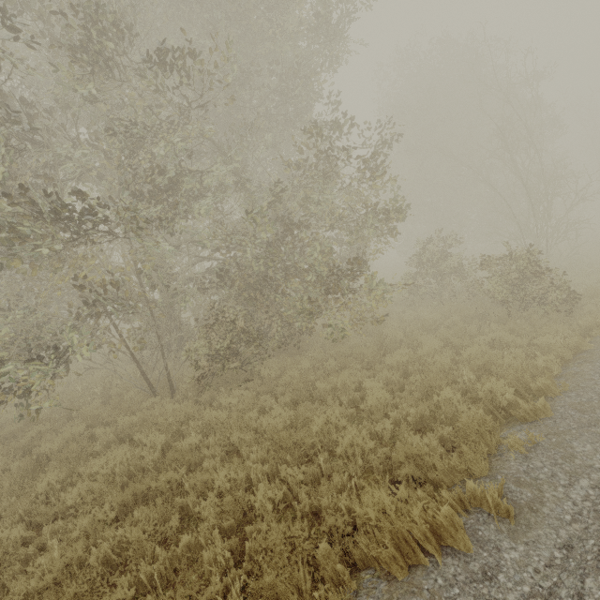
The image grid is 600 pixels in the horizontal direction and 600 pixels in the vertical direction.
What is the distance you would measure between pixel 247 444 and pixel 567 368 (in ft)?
22.0

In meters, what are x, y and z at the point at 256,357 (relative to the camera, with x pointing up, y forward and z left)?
(-1.92, 9.97, 1.45)

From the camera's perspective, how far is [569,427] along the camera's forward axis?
4.32 m

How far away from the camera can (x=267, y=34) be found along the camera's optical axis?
28.5 feet

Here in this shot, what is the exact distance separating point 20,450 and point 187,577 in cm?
635

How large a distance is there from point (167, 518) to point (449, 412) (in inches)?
196

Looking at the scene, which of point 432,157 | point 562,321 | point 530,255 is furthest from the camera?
point 432,157

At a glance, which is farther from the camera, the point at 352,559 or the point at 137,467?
the point at 137,467

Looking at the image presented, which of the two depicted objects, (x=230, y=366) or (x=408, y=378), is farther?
(x=230, y=366)

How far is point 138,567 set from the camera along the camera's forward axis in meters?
3.68

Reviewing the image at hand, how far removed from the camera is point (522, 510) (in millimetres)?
3260

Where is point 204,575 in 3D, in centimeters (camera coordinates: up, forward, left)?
(-347, 378, 120)

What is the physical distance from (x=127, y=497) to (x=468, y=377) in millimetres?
6883

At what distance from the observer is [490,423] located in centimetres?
432

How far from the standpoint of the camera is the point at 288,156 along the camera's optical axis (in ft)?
45.0

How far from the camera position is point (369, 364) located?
8664 millimetres

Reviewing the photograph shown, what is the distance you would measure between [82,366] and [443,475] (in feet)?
46.3

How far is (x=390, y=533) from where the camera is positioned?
317 cm

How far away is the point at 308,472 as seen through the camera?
4945 mm

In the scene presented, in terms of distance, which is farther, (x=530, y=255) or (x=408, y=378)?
(x=530, y=255)

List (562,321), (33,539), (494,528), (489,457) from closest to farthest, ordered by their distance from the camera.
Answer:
(494,528) → (489,457) → (33,539) → (562,321)

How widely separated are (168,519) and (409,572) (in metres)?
3.48
